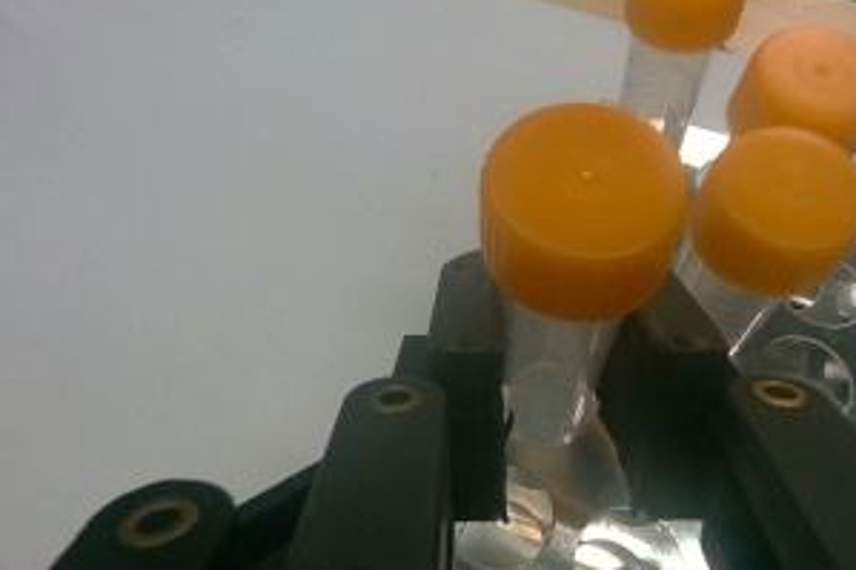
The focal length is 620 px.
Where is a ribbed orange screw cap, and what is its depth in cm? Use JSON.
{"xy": [777, 216], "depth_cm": 7.7}
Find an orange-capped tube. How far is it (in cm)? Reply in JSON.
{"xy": [685, 1], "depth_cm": 10.3}
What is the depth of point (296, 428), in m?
0.193
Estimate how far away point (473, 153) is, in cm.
25.2
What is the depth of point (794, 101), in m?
0.089
